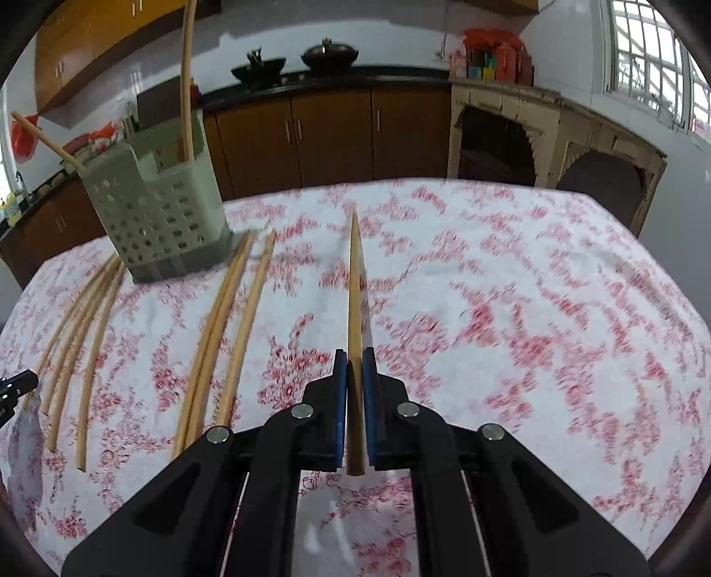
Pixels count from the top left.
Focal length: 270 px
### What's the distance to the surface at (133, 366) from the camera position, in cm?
16.0 cm

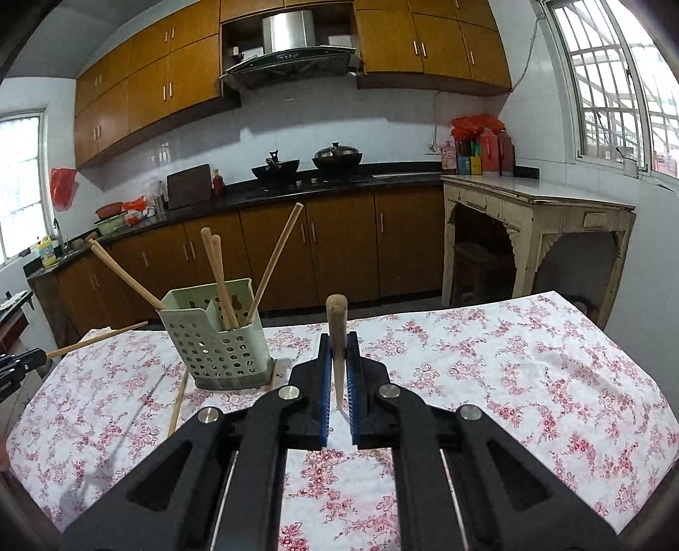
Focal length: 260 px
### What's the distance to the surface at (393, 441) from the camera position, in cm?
6.6 cm

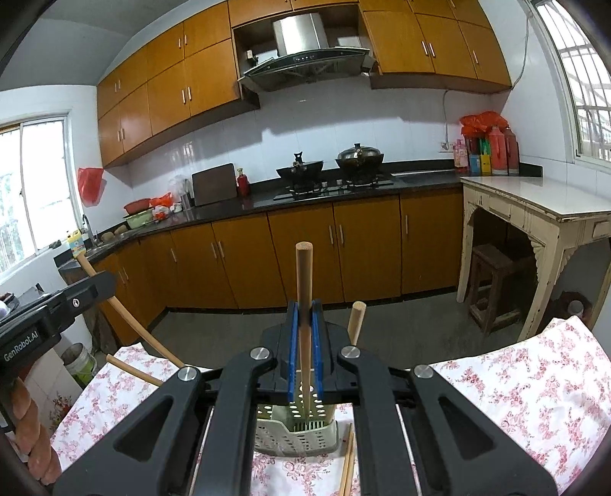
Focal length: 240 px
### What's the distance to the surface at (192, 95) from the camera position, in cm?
128.2 cm

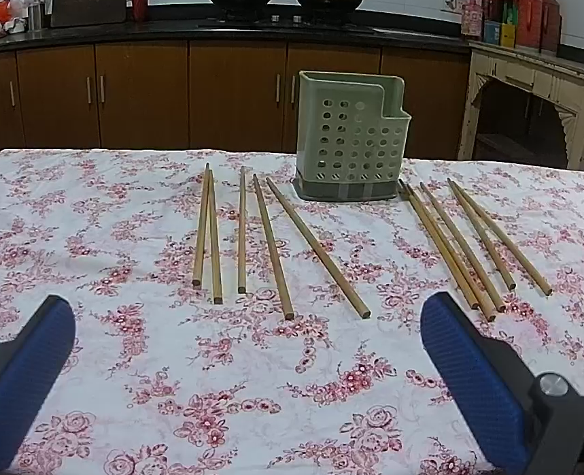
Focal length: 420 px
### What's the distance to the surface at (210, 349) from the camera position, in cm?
28.2 cm

